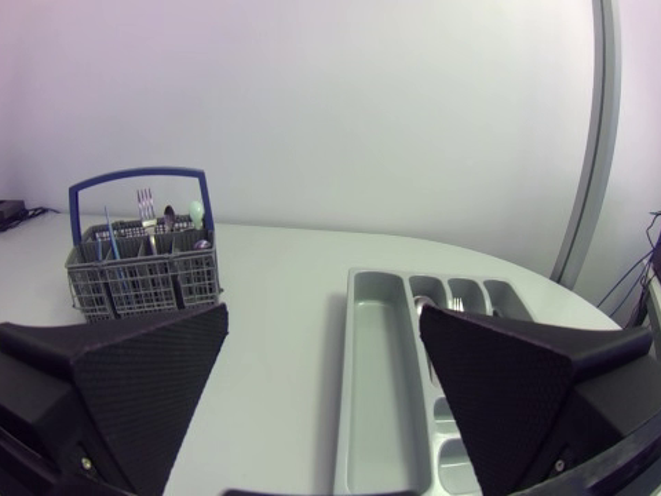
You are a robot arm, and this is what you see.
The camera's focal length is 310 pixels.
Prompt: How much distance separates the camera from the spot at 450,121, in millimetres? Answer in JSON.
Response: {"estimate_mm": 677}

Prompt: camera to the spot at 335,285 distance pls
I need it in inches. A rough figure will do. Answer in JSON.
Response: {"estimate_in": 22}

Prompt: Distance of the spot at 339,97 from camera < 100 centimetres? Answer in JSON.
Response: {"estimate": true}

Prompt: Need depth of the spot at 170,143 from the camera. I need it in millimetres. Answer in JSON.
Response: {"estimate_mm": 699}

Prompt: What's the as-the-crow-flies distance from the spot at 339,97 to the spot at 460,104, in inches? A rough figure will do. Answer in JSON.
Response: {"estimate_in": 12}

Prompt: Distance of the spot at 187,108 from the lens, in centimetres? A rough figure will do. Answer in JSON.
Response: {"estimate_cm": 66}

